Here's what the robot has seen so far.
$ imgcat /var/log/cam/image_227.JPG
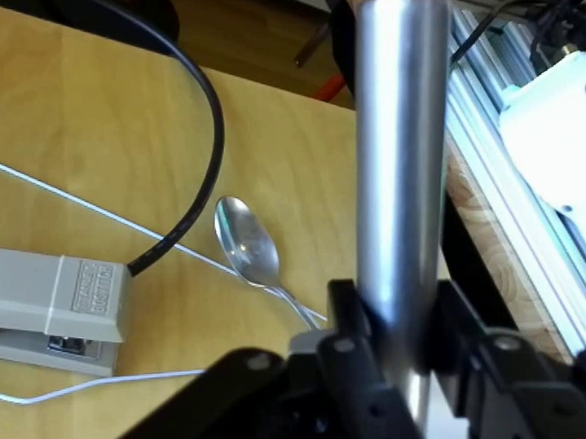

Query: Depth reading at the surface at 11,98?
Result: About 0.359 m
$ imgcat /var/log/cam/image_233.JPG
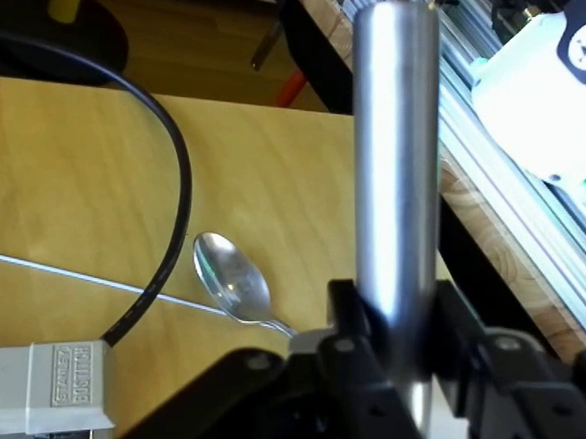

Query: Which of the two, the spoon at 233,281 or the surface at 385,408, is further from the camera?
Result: The spoon at 233,281
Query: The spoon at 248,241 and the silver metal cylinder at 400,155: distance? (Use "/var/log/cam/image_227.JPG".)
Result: About 0.251 m
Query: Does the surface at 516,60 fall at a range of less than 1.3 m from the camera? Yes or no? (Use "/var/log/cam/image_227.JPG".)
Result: Yes
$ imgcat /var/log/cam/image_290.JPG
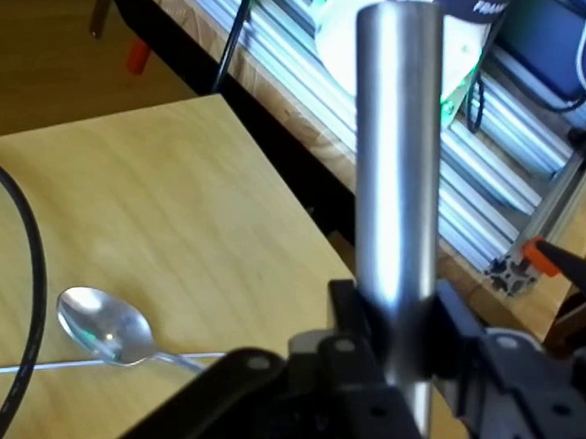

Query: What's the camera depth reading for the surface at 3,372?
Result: About 0.328 m
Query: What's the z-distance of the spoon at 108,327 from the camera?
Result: About 0.352 m
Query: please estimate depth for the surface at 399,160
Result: About 0.138 m
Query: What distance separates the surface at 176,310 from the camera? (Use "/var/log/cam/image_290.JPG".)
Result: About 0.398 m
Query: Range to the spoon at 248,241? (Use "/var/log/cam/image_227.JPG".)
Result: About 0.380 m
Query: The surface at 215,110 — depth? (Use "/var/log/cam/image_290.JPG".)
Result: About 0.518 m
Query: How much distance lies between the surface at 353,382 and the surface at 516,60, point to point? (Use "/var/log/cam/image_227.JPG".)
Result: About 0.697 m
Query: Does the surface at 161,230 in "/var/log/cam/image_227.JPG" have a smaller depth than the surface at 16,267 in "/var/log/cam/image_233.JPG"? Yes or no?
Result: No
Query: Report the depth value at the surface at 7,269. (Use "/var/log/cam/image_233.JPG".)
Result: About 0.309 m
